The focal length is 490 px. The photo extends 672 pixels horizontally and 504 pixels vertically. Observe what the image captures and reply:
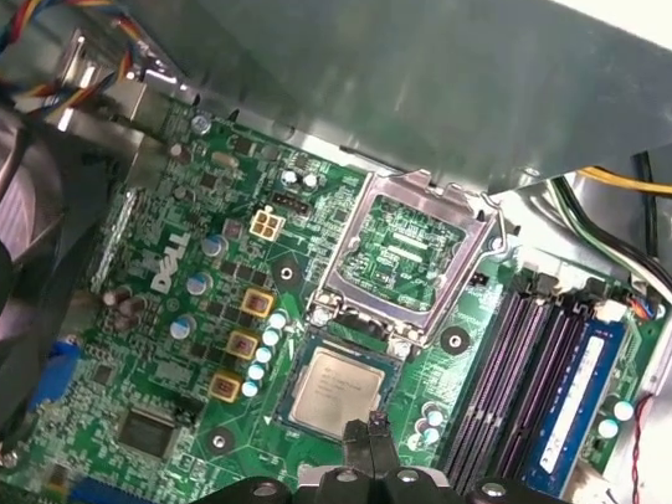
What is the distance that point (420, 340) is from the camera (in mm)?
198

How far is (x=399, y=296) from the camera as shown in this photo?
205mm

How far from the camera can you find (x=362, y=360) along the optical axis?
7.89 inches

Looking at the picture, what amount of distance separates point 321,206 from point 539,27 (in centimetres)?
13.9

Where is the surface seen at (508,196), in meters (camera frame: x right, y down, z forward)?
(0.075, -0.024, 0.213)

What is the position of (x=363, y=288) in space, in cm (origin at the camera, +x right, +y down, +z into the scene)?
(1.1, 1.5, 20.4)

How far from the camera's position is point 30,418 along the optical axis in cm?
19.8

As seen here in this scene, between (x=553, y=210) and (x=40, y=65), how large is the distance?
0.200 m

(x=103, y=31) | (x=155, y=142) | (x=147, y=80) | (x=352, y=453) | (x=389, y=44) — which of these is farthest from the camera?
(x=147, y=80)

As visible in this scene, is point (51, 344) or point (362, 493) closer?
point (362, 493)

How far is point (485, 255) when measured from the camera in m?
0.204

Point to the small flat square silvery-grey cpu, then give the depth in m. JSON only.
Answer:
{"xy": [333, 392], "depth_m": 0.199}

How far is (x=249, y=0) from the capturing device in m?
0.102

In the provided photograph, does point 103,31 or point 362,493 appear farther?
point 103,31

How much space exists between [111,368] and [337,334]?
0.312ft

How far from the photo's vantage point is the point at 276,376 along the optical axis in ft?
0.670

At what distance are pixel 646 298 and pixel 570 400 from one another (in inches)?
2.14

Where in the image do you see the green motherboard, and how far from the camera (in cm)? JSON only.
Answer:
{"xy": [178, 365], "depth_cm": 20.5}

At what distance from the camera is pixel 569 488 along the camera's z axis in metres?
0.189
